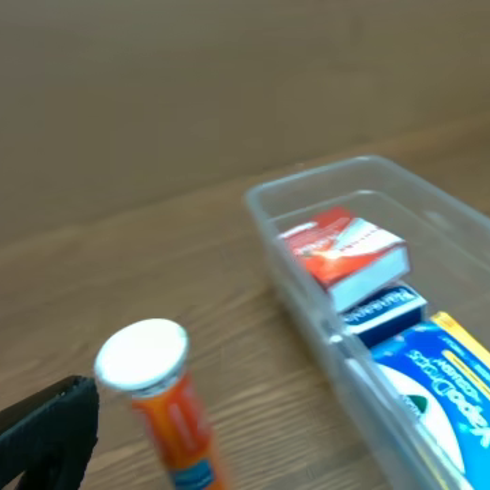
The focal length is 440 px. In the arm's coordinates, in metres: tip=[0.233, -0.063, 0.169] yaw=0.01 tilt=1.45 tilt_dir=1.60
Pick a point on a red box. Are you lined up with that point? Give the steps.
Red box: pixel (350, 252)
Spot straight below the gripper: below the image
Gap right in the image ≈ 0.019 m
Gap up in the image ≈ 0.202 m
Image right, in the arm's axes = (cos(yaw), sin(yaw)) = (cos(0.01), sin(0.01)) = (1.000, 0.010)
Image up, in the arm's axes = (-sin(yaw), cos(yaw)) = (-0.010, 1.000)
Move = gap right · image right + gap up · image up = 0.019 · (1.000, 0.010) + 0.202 · (-0.010, 1.000) = (0.017, 0.202) m
Goal = tip + move = (0.233, -0.063) + (0.017, 0.202) = (0.250, 0.139) m
Length of the move = √(0.017² + 0.202²) = 0.203 m
Lined up (within 0.02 m)? 0.203 ≥ 0.02, so no
